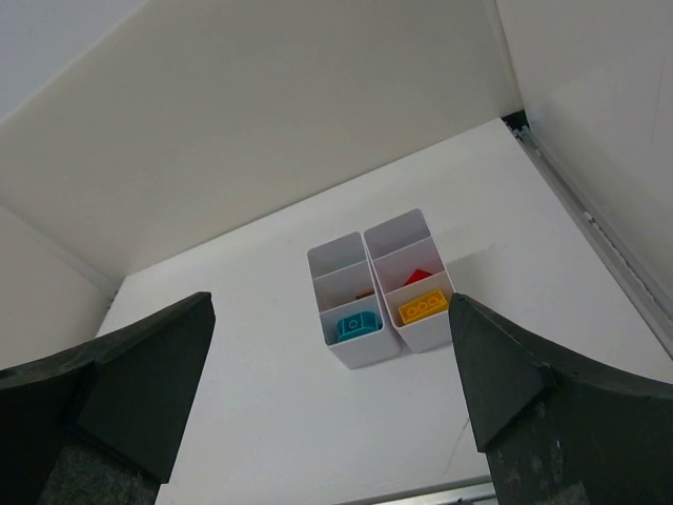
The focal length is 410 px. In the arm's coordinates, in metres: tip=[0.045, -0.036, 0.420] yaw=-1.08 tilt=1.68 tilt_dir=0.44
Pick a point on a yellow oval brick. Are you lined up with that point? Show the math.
Yellow oval brick: pixel (431, 304)
Spot straight below the gripper: below the picture
Offset right in the picture ≈ -0.038 m
Offset up in the picture ≈ 0.265 m
Picture right, in the arm's axes = (cos(yaw), sin(yaw)) = (cos(-1.08), sin(-1.08)) = (0.471, -0.882)
Picture up, in the arm's axes = (-sin(yaw), cos(yaw)) = (0.882, 0.471)
Move = offset right × picture right + offset up × picture up = -0.038 × (0.471, -0.882) + 0.265 × (0.882, 0.471) = (0.216, 0.158) m
Target = tip + move = (0.045, -0.036) + (0.216, 0.158) = (0.261, 0.122) m
Length of the move = √(0.216² + 0.158²) = 0.268 m
Lined up (within 0.02 m)? 0.268 ≥ 0.02, so no
